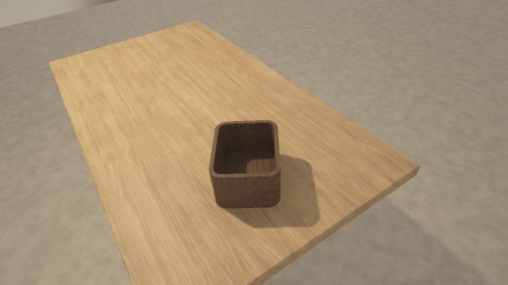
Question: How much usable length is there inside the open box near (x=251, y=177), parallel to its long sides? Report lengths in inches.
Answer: 5

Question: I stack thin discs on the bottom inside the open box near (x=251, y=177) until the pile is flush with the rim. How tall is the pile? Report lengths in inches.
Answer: 3

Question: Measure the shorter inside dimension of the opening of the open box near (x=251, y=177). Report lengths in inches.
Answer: 4

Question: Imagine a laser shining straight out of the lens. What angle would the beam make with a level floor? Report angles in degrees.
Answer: 42

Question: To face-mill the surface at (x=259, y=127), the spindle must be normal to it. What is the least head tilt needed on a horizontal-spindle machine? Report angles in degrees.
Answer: 0

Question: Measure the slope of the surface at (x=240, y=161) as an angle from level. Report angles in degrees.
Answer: 0

